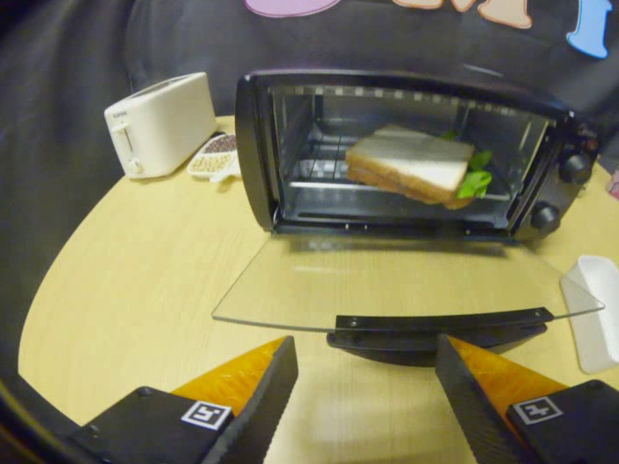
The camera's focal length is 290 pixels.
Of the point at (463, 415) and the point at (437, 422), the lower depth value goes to the point at (463, 415).
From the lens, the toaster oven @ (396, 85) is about 17 centimetres away.
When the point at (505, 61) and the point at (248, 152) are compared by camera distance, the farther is the point at (505, 61).
